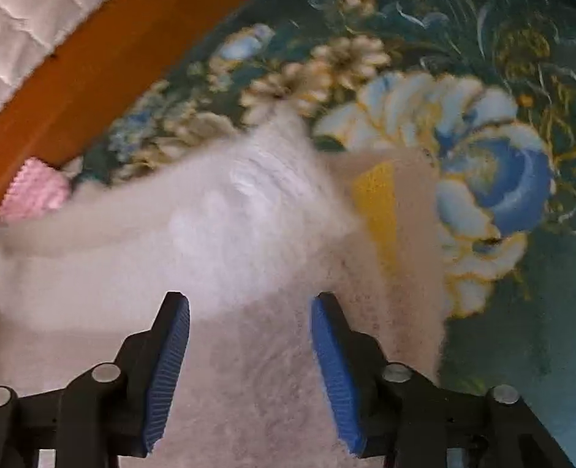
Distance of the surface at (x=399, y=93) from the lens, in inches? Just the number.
11.5
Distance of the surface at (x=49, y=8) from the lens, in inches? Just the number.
11.8
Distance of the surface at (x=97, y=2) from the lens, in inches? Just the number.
12.9
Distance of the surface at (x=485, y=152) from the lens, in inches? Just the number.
9.6
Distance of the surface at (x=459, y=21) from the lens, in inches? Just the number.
11.6
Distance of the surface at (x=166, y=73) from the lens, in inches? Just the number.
17.5
